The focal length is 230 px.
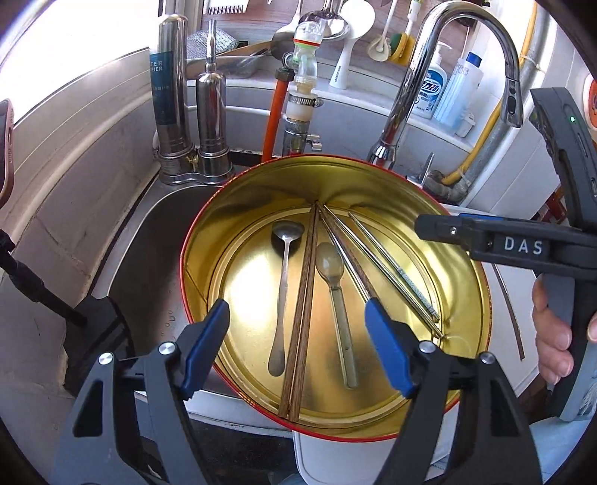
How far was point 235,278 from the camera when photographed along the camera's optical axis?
0.226 m

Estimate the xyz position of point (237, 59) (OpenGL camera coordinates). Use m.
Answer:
(-0.104, 0.326, -0.297)

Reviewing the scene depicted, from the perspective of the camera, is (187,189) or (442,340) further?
(187,189)

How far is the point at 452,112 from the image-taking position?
1.097 ft

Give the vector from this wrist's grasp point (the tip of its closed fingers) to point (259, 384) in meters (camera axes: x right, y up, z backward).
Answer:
(-0.031, -0.084, -0.035)

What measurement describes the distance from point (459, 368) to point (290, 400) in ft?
0.471

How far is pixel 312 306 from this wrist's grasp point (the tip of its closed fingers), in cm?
9.3

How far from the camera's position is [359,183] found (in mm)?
271

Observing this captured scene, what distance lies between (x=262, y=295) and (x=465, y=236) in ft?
0.594

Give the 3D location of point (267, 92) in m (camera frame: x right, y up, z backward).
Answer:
(-0.052, 0.279, -0.350)

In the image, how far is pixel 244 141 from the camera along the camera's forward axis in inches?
17.13

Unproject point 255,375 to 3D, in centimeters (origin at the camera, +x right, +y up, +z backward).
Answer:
(-3.4, -11.2, -16.9)

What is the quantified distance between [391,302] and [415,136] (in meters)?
0.350

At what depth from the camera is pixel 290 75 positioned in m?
0.242

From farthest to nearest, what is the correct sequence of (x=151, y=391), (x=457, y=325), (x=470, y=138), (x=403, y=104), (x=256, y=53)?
1. (x=470, y=138)
2. (x=256, y=53)
3. (x=403, y=104)
4. (x=457, y=325)
5. (x=151, y=391)

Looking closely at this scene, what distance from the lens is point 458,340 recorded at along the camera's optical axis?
0.175m

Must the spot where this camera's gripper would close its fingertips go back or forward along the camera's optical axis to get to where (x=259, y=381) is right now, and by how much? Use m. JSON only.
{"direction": "forward", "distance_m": 0.036}

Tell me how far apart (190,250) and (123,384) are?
4.40 inches

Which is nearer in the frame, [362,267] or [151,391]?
[151,391]

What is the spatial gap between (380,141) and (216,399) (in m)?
0.394

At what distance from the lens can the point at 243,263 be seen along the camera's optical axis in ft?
0.779

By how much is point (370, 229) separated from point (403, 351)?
0.238m

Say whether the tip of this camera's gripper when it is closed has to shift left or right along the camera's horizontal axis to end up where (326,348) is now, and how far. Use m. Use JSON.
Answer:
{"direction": "right", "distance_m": 0.028}

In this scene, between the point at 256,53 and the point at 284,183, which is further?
the point at 256,53

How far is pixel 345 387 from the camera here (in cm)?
17.1

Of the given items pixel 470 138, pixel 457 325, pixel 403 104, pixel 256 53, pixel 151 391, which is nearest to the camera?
pixel 151 391

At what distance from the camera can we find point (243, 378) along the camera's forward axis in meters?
0.166
